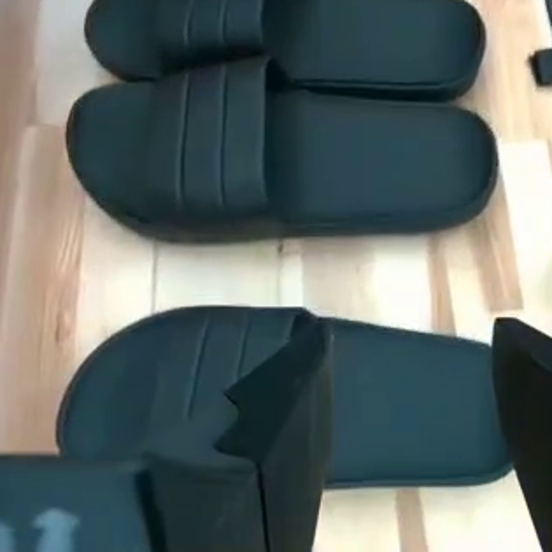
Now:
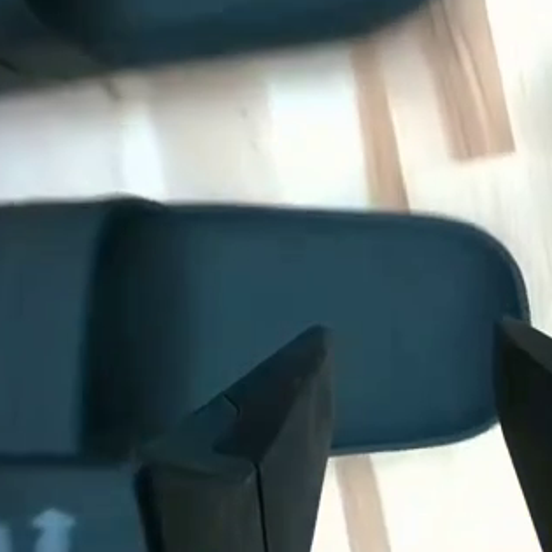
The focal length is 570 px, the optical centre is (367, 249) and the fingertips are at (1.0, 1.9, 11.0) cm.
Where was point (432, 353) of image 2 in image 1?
[467, 423]
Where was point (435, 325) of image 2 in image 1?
[469, 405]
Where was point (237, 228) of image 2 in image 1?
[356, 335]
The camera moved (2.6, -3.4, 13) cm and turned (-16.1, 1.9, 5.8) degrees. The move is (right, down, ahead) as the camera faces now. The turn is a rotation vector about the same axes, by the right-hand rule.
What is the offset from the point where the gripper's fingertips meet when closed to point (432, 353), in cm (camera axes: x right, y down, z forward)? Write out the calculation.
Match in image 1: (467, 423)
Lens distortion: small
Without the rotation = (467, 423) rotated by (16.1, -1.9, -5.8) degrees = (452, 248)
Shift in y = 248 - 353 = -105 px
Pixels from centre = 248 - 249 = -1 px
Depth = (focal length * move down - pixels from centre * move ahead) / shift = (570 * (-3.4) - (-1) * 13) / (-105) = (-1938 - (-13)) / (-105) = -1925 / (-105) = 18.3 cm
Right of the camera = (x - centre x) * depth / focal length = (432 - 367) * 18.3 / 570 = 2.1 cm
Down from the camera = (y - centre y) * depth / focal length = (353 - 249) * 18.3 / 570 = 3.3 cm
From the fingertips = (right, down, depth) - fingertips = (2.1, 3.3, 18.3) - (1.0, 1.9, 11.0) = (1.1, 1.4, 7.3) cm
Between the fingers? no
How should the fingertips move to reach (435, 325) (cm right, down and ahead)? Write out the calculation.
Match in image 1: (469, 405)
Lens distortion: small
Without the rotation = (469, 405) rotated by (16.1, -1.9, -5.8) degrees = (453, 231)
Shift in y = 231 - 325 = -94 px
Pixels from centre = 231 - 249 = -18 px
Depth = (focal length * move down - pixels from centre * move ahead) / shift = (570 * (-3.4) - (-18) * 13) / (-94) = (-1938 - (-234)) / (-94) = -1704 / (-94) = 18.1 cm
Right of the camera = (x - centre x) * depth / focal length = (435 - 367) * 18.1 / 570 = 2.2 cm
Down from the camera = (y - centre y) * depth / focal length = (325 - 249) * 18.1 / 570 = 2.4 cm
From the fingertips = (right, down, depth) - fingertips = (2.2, 2.4, 18.1) - (1.0, 1.9, 11.0) = (1.2, 0.5, 7.1) cm
Between the fingers? no
